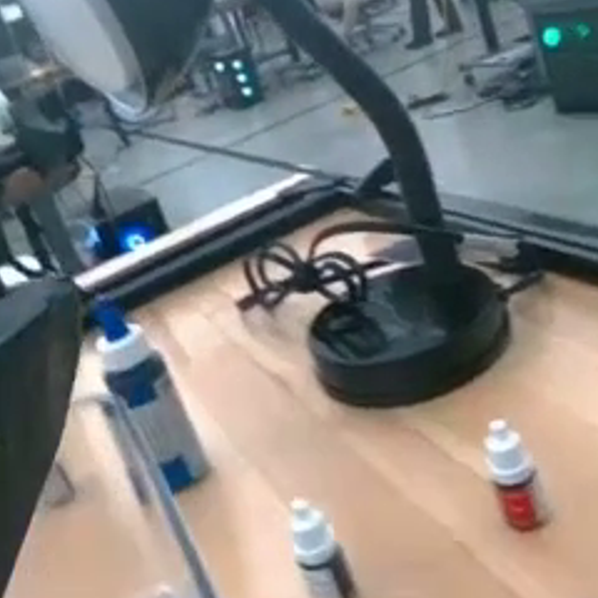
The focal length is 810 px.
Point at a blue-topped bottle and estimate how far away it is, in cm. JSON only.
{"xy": [140, 387], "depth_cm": 44.4}
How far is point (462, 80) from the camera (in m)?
4.604
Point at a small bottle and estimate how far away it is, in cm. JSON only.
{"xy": [524, 504], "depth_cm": 33.9}
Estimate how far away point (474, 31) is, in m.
4.806
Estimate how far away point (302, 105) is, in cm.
536.5
